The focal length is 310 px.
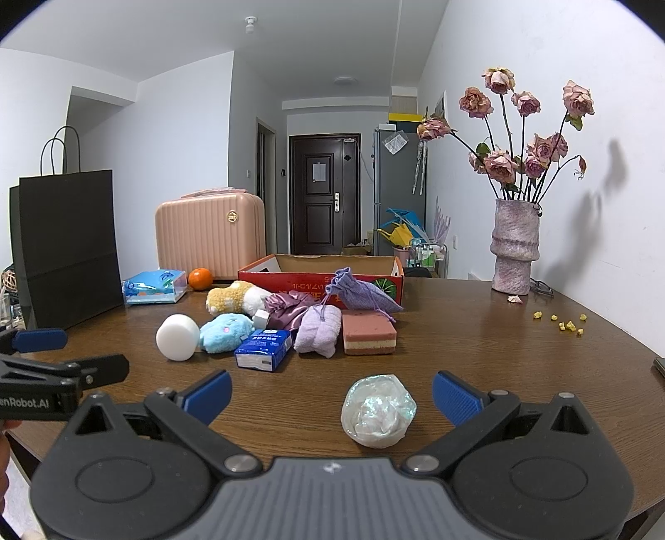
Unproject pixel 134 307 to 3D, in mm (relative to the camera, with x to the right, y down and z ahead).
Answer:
(-460, 18, 610)

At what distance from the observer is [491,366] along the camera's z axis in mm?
377

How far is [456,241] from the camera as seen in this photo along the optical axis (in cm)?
197.9

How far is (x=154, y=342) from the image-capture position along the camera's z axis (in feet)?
1.447

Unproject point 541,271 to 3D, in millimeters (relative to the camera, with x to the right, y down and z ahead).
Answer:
(692, -97, 862)

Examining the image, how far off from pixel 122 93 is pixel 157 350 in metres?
3.806

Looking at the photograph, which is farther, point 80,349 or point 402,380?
point 80,349

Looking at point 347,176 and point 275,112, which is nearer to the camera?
point 275,112

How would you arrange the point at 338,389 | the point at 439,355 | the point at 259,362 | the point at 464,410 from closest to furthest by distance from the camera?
the point at 464,410, the point at 338,389, the point at 259,362, the point at 439,355

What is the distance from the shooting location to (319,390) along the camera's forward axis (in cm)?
34.0

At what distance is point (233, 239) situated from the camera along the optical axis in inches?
29.93

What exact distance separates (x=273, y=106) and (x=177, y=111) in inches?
65.83

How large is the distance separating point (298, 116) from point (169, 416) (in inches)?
210.68

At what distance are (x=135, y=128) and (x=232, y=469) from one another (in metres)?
4.027

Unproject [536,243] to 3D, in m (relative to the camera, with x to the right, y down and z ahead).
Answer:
(0.512, -0.142, 0.651)

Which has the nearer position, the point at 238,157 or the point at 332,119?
the point at 238,157

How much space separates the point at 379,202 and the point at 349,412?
3.176 meters

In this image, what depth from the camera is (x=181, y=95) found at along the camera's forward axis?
8.252 ft

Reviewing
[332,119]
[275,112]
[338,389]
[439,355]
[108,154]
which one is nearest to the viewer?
[338,389]

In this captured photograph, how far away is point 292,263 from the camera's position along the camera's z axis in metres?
0.819

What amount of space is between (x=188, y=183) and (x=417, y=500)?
340.5cm

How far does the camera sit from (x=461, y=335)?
0.474 m

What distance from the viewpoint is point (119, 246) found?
3.113m
